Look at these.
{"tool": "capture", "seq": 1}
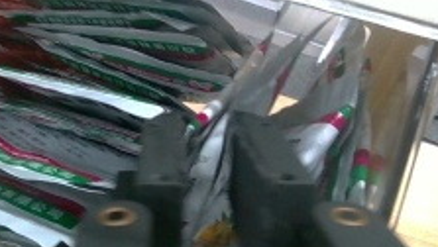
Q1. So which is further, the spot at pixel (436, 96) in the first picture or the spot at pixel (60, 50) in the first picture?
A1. The spot at pixel (60, 50) in the first picture.

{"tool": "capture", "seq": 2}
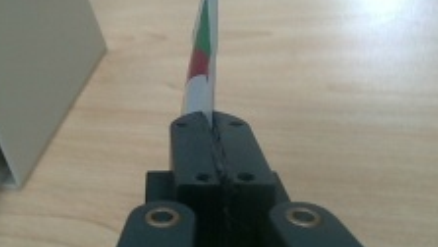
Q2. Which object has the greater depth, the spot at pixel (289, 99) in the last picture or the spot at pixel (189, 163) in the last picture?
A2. The spot at pixel (289, 99) in the last picture.

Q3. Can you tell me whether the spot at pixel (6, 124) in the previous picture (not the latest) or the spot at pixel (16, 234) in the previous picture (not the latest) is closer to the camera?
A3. The spot at pixel (16, 234) in the previous picture (not the latest).

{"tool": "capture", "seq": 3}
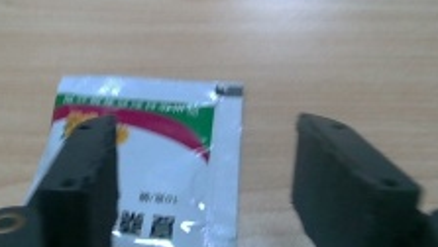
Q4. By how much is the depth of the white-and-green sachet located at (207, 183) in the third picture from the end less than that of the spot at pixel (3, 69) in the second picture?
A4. 10.5cm.

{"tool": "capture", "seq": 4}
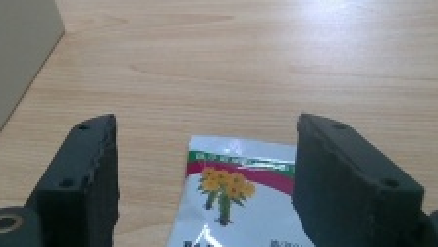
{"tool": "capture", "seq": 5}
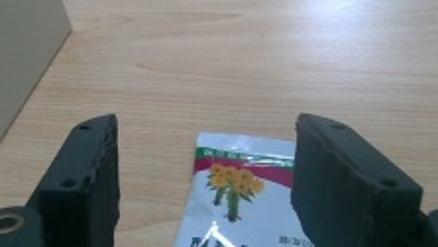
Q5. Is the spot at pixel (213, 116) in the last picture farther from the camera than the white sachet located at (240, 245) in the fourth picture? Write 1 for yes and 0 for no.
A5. 1

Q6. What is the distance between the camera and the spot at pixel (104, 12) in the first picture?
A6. Approximately 12.9cm.

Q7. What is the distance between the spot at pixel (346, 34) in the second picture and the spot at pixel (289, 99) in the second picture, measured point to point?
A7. Approximately 6.5cm.

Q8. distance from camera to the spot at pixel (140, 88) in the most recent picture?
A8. Approximately 23.6cm.

